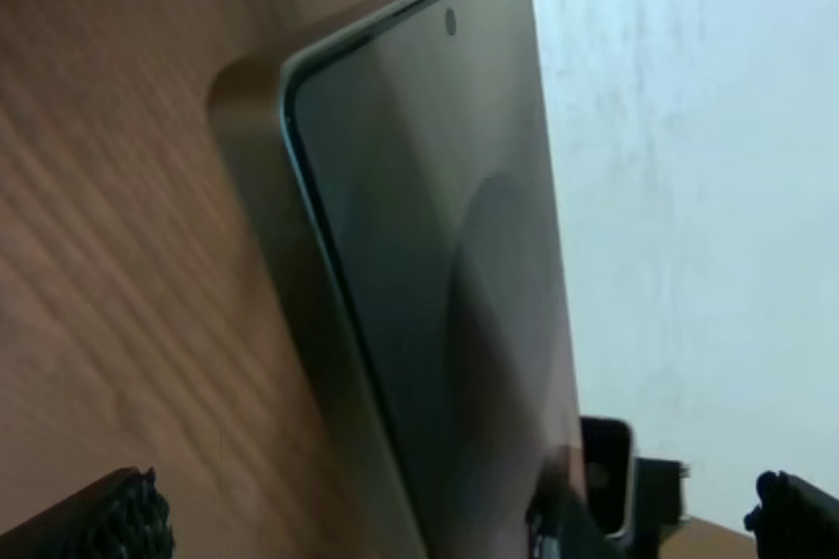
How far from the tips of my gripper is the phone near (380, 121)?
Around 2.3 inches
